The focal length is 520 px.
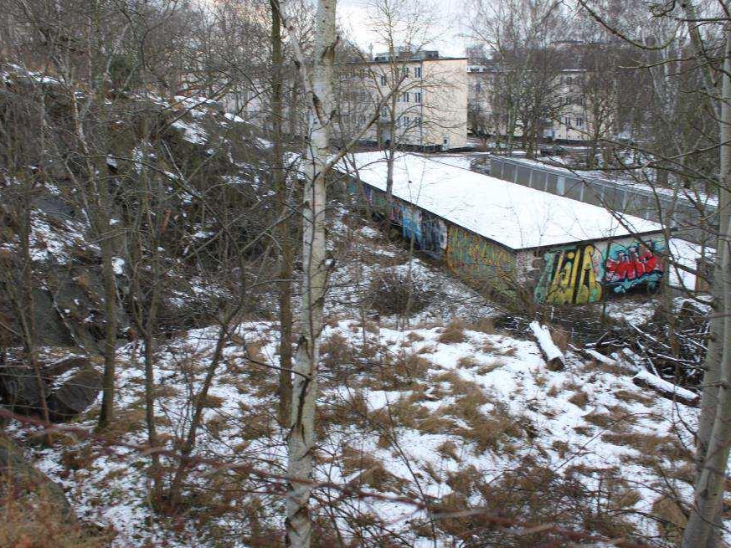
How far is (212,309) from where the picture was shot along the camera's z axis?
4405 millimetres

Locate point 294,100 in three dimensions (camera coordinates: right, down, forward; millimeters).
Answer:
(-813, -1985, 5970)

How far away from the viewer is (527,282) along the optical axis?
1228 centimetres

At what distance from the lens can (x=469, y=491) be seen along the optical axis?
204 inches

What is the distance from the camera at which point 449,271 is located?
53.4 feet

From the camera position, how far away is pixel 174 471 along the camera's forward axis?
4986 millimetres

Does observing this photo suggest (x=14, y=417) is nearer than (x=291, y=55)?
Yes

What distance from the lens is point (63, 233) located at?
29.8 ft

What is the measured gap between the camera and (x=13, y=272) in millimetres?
5349

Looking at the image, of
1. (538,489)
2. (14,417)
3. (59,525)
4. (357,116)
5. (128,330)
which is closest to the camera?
(14,417)

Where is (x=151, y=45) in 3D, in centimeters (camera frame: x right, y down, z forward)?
(-261, -280, 641)

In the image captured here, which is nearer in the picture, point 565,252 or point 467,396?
point 467,396

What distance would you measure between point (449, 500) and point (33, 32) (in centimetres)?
678

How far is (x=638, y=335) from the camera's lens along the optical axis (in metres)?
9.27

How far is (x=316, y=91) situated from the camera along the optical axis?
10.1 feet

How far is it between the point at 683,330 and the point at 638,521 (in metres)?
5.05

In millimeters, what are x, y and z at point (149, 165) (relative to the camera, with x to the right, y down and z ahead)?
(-1220, -616, 2964)

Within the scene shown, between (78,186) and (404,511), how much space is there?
417cm

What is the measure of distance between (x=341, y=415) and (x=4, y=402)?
380 cm

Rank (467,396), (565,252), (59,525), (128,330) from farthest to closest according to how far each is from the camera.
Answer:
1. (565,252)
2. (128,330)
3. (467,396)
4. (59,525)

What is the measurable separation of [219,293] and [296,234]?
1.44 meters

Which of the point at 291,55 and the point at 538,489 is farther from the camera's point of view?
the point at 538,489

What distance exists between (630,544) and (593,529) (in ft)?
10.5
